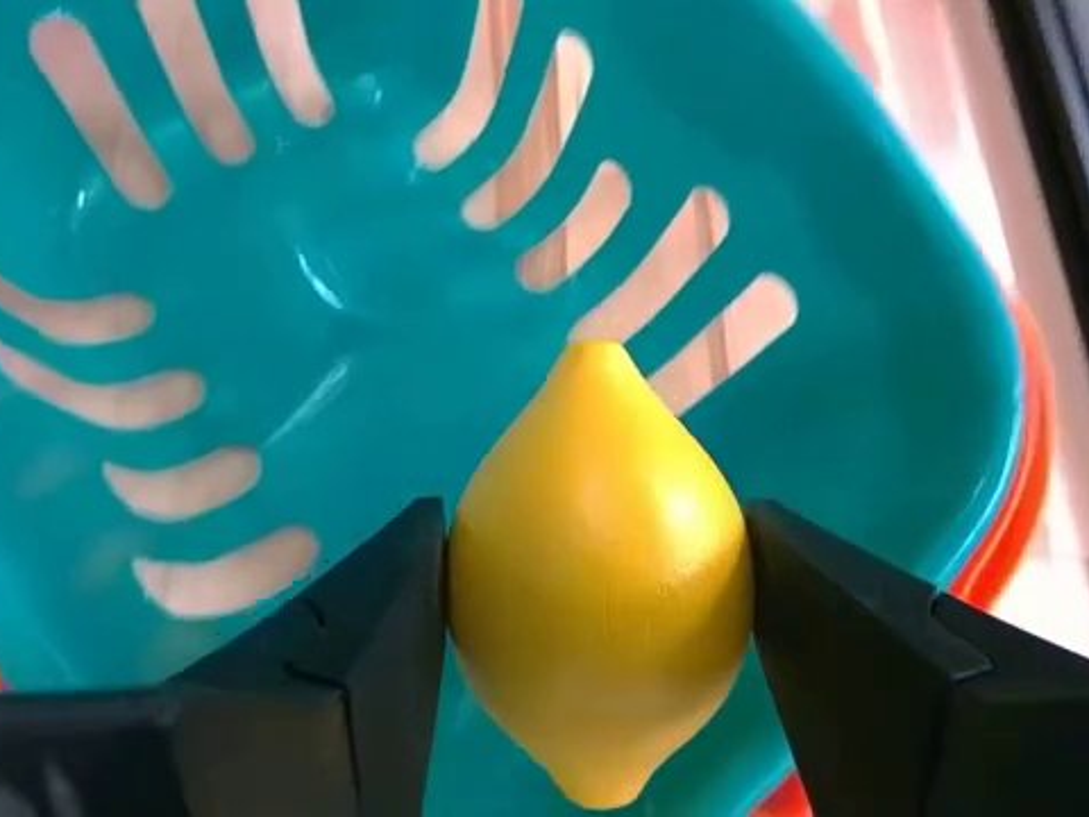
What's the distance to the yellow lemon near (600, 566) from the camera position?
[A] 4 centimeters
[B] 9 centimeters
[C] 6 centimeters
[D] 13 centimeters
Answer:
[B] 9 centimeters
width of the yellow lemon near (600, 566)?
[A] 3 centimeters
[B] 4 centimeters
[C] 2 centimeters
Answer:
[B] 4 centimeters
